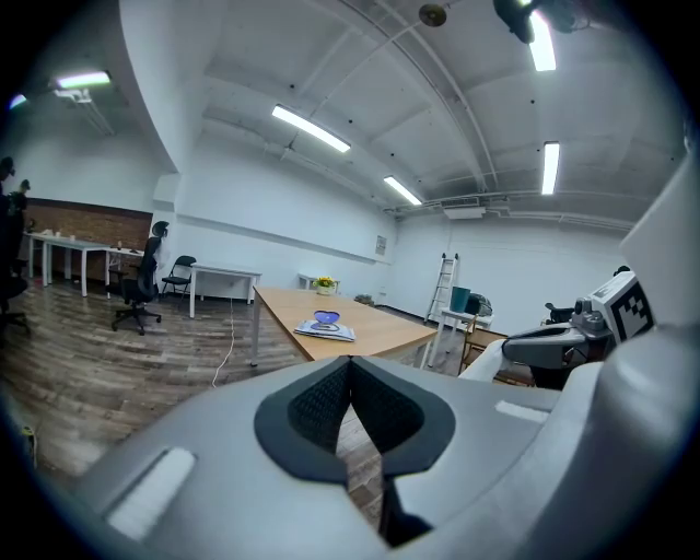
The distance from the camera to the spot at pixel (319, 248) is 3.80 metres.
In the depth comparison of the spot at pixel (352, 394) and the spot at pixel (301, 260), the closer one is the spot at pixel (352, 394).
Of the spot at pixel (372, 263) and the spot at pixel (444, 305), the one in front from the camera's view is the spot at pixel (444, 305).
